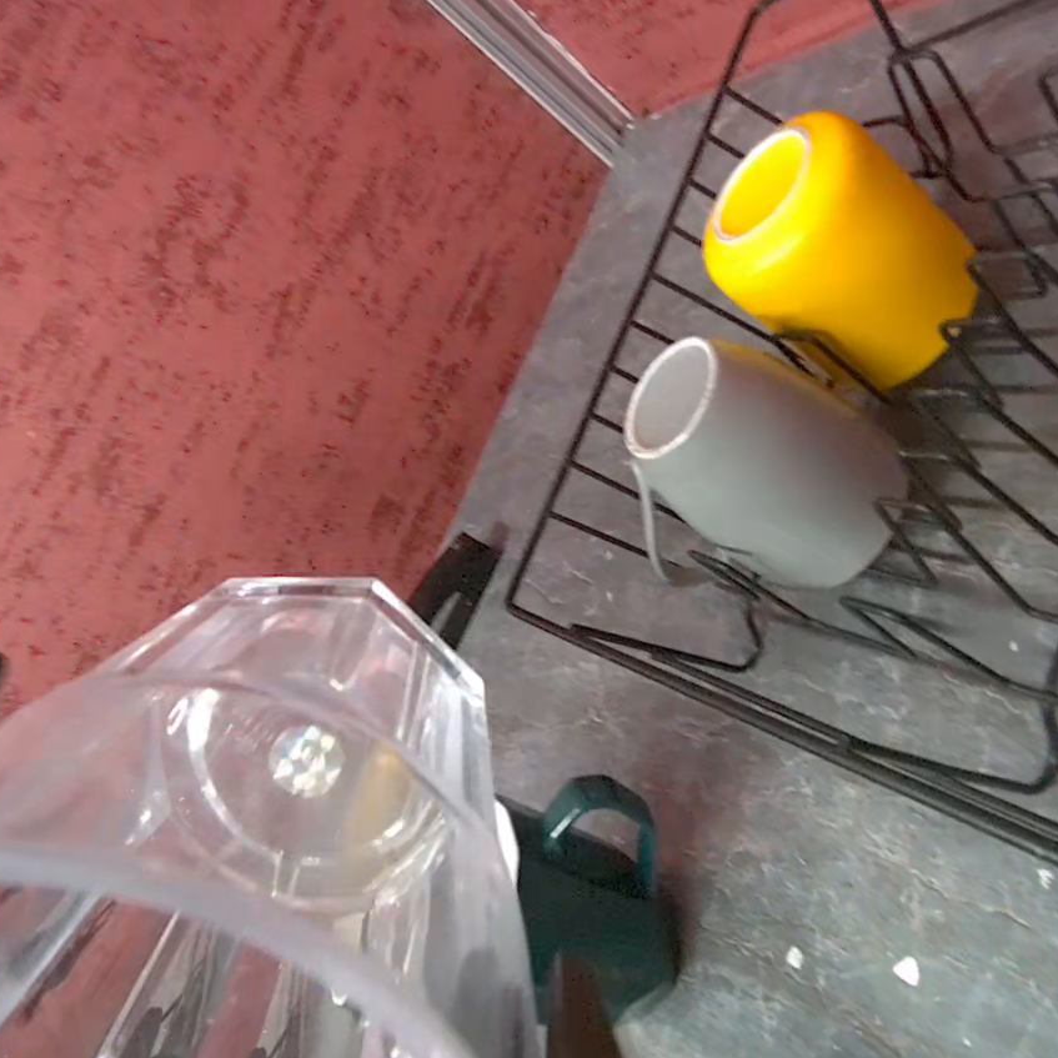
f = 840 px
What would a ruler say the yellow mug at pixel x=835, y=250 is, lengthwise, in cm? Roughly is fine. approximately 12 centimeters
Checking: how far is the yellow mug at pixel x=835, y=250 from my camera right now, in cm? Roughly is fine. approximately 34 centimeters
